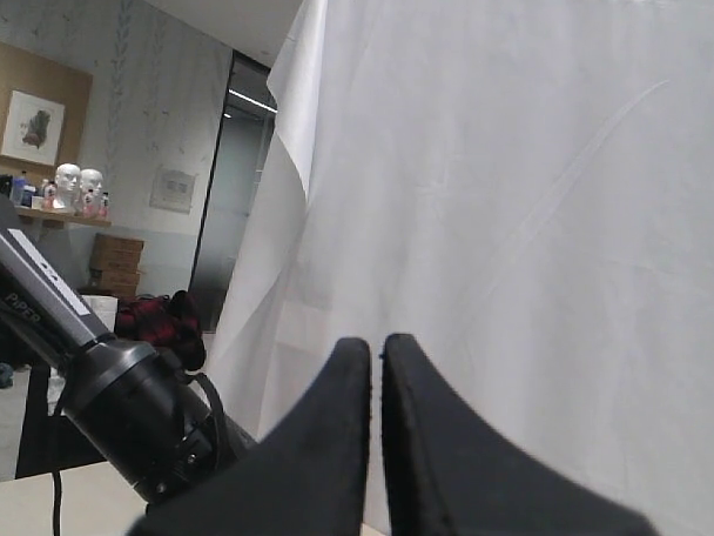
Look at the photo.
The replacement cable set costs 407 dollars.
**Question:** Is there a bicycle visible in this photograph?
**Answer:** No, there is not.

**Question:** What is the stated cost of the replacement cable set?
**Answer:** The replacement cable set costs 407 dollars.

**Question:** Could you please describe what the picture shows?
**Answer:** The picture shows a black robotic arm and dark gripper fingers in front of a hanging white cloth, with a shelf holding white model heads and bottles in the background at left.

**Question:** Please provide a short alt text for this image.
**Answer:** A black robotic arm stands before a draped white cloth in an indoor room.

**Question:** what is distance between the white curtain at (545, 219) and the surface at (561, 368)
Use cm. Reply in plain English.
**Answer:** Estimated: 19.3 cm.

